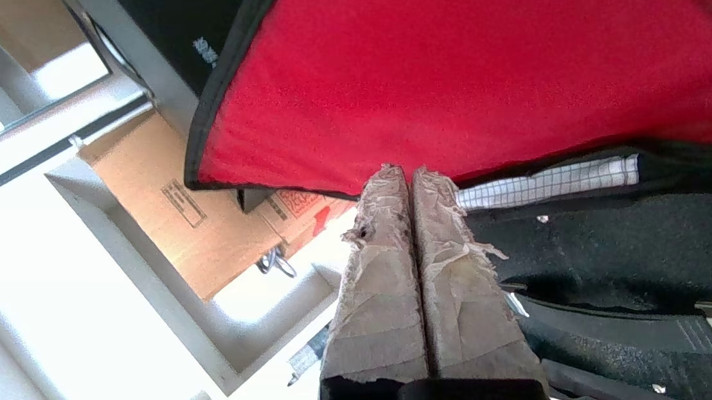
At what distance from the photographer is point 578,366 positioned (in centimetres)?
30.8

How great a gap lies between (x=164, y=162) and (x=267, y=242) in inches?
6.92

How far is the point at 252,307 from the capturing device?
101.6cm

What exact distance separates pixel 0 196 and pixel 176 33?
0.73 m

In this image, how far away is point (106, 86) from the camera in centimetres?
78.2

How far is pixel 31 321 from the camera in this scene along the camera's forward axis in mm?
961

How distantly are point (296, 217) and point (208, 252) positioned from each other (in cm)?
12.2

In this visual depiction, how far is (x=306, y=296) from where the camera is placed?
1.04m

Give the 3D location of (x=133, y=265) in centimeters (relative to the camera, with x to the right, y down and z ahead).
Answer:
(-46.0, 13.6, 86.8)

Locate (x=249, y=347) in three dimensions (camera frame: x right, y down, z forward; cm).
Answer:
(-25.3, 35.2, 98.5)

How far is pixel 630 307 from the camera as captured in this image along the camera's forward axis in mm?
224

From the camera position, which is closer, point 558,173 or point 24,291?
point 558,173

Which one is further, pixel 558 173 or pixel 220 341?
pixel 220 341

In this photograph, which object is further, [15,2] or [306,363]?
[306,363]

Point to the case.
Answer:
[634, 263]

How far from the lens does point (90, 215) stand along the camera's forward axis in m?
0.87

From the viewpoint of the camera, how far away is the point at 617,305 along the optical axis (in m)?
0.23

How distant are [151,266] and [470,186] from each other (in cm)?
86.1
